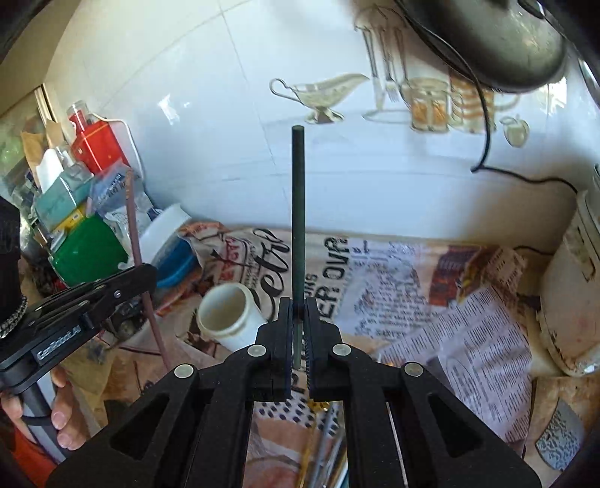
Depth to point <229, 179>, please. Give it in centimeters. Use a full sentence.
The estimated depth of point <229, 179> from the camera is 42.1 centimeters.
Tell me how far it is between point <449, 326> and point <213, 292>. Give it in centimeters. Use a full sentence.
The vector from point <449, 326> to point <213, 292> has a length of 36.9 centimeters.
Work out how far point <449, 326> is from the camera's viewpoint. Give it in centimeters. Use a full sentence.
Point <449, 326> lies at roughly 28.2 centimeters from the camera.
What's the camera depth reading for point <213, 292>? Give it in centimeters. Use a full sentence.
In camera coordinates, point <213, 292> has a depth of 33.5 centimeters.
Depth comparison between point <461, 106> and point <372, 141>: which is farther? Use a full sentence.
For point <461, 106> versus point <372, 141>, the deeper object is point <372, 141>.
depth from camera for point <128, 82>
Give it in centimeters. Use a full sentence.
The estimated depth of point <128, 82> from the camera is 29.0 centimeters.
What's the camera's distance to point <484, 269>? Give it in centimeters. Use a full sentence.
The scene depth at point <484, 269> is 31.4 centimeters.
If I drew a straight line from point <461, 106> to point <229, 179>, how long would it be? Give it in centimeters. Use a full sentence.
Measured in 3D, the distance from point <461, 106> to point <229, 179> is 40.6 centimeters.
